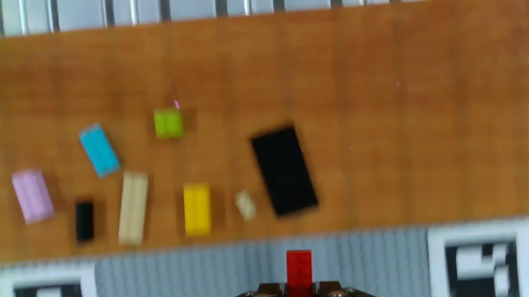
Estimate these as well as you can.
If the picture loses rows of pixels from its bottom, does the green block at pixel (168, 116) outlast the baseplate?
yes
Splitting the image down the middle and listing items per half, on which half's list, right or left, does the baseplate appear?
left
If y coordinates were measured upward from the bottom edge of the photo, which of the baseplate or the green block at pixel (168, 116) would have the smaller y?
the baseplate
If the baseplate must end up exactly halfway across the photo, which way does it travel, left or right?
right
